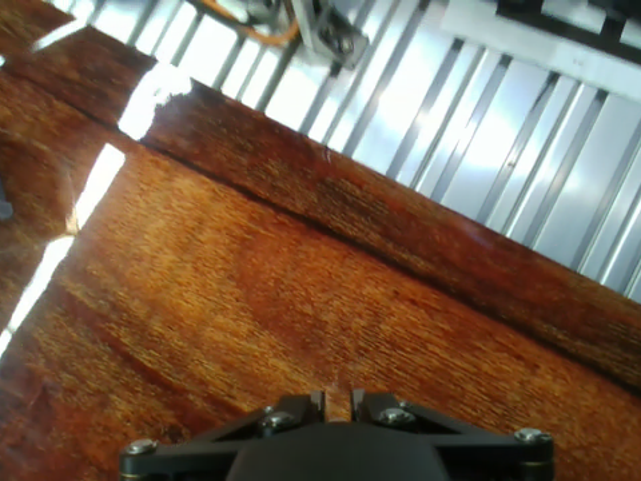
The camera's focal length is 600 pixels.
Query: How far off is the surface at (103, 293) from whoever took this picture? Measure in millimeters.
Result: 488 mm
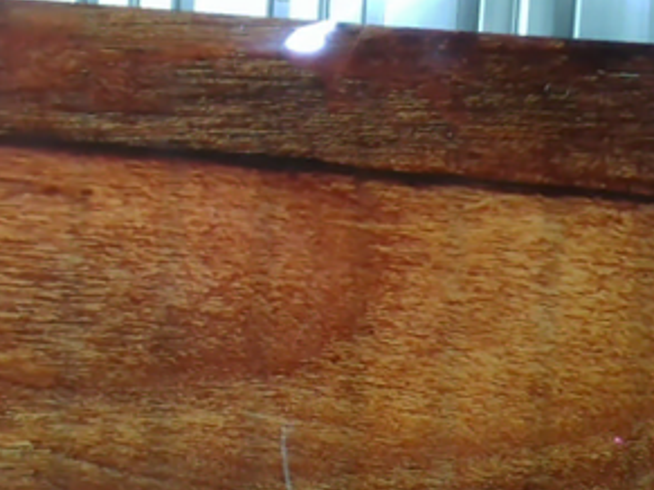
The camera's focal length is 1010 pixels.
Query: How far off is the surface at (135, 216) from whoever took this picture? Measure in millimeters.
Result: 427 mm
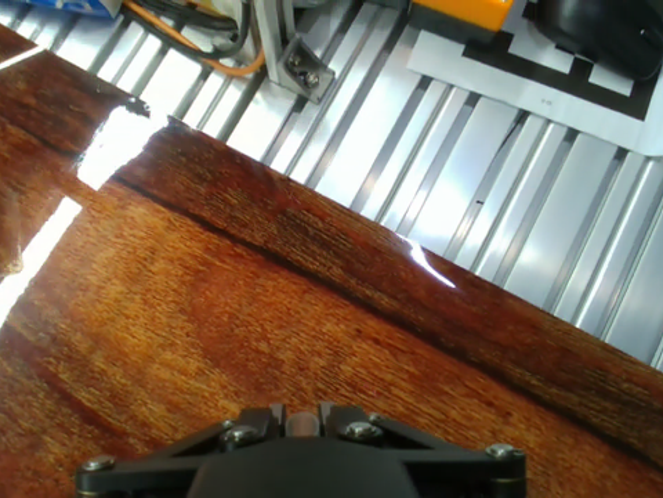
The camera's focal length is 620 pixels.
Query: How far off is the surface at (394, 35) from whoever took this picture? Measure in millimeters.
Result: 513 mm
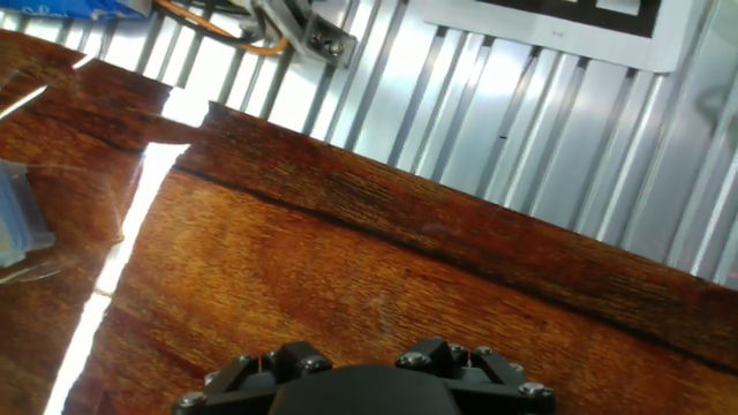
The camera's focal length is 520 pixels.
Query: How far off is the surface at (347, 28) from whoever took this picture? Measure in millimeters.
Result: 455 mm
